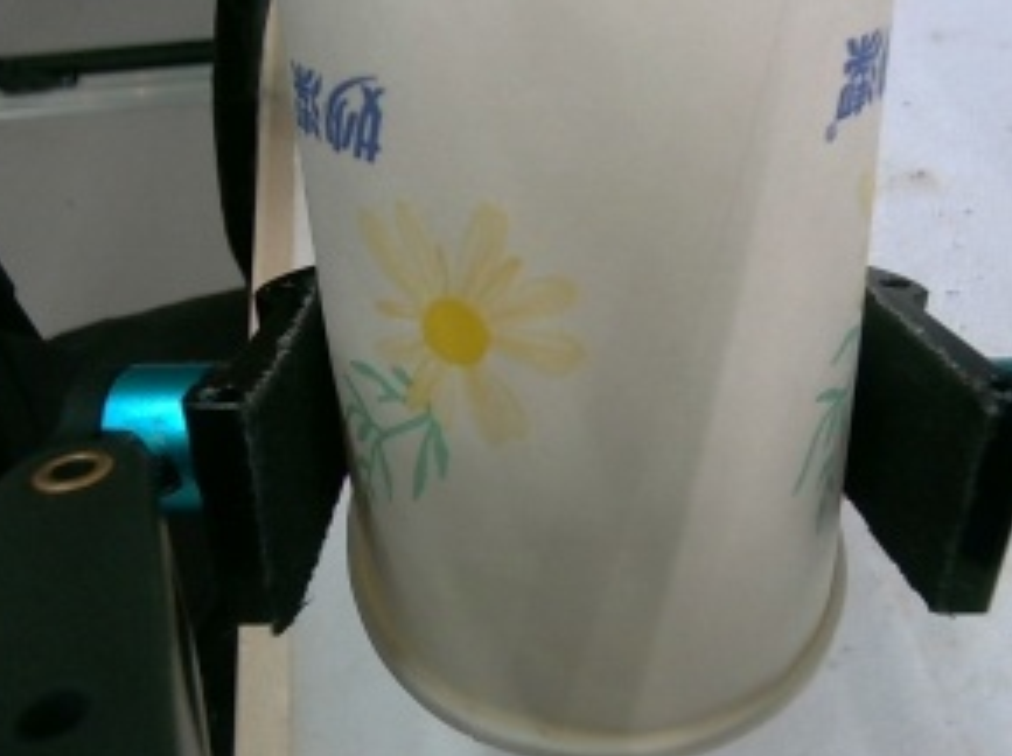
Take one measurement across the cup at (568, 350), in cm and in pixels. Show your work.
Real size ≈ 5.7 cm
Edges: (330, 350), (856, 350)
Size in pixels = 856 - 330 = 526 px
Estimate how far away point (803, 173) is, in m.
0.068
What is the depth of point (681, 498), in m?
0.076
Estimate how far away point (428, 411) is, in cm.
7.7
